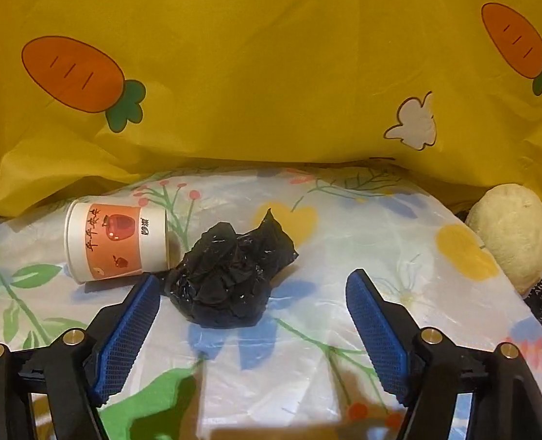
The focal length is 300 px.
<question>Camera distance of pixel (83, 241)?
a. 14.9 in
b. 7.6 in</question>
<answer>b.</answer>
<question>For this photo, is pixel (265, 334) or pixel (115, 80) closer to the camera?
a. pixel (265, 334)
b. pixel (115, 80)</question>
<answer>a.</answer>
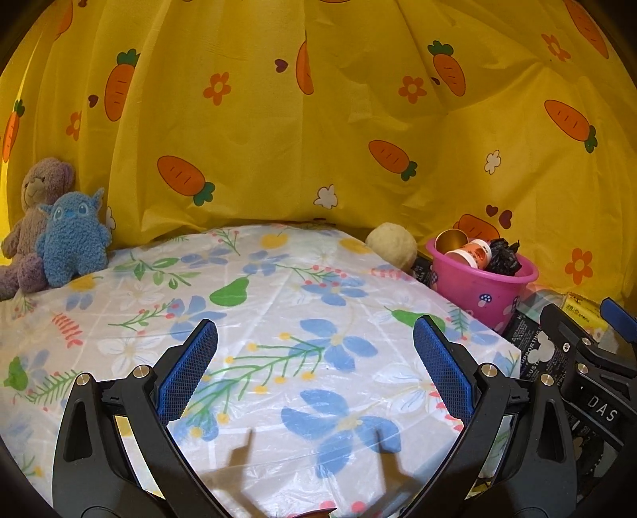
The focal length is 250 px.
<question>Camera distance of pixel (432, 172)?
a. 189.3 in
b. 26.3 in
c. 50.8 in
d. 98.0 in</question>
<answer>b.</answer>
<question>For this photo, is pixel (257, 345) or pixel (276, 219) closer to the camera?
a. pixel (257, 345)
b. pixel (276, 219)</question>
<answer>a.</answer>
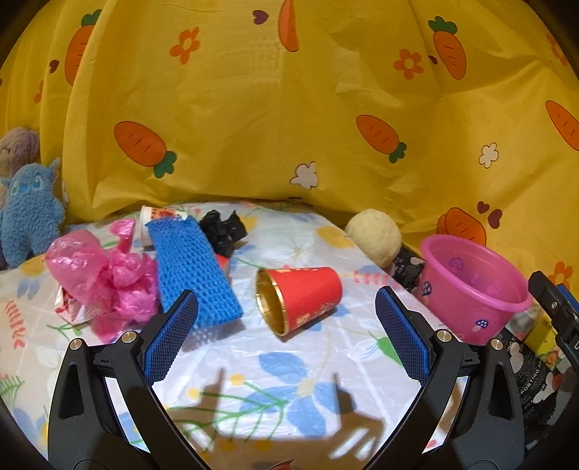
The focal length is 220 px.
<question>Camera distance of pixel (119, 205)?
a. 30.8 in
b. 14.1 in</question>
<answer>b.</answer>
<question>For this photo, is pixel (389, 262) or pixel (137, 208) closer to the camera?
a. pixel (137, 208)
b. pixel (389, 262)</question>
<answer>a.</answer>
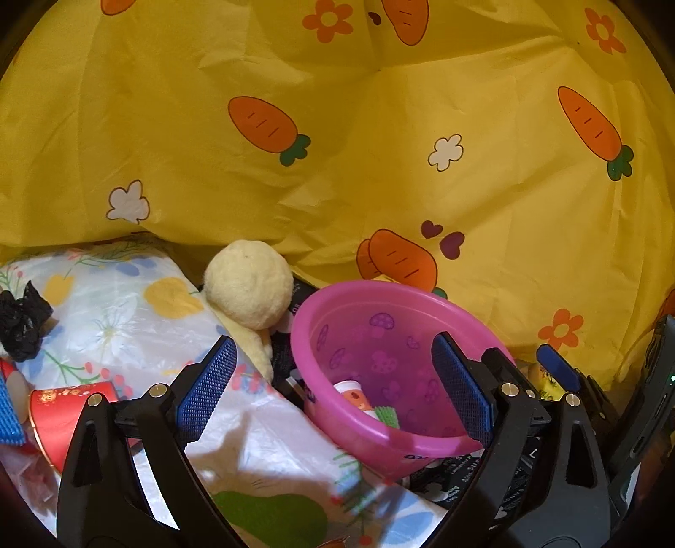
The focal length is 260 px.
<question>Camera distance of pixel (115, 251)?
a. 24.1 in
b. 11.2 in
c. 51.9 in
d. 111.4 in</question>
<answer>b.</answer>
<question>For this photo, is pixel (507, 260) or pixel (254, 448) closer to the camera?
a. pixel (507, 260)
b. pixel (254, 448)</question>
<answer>b.</answer>
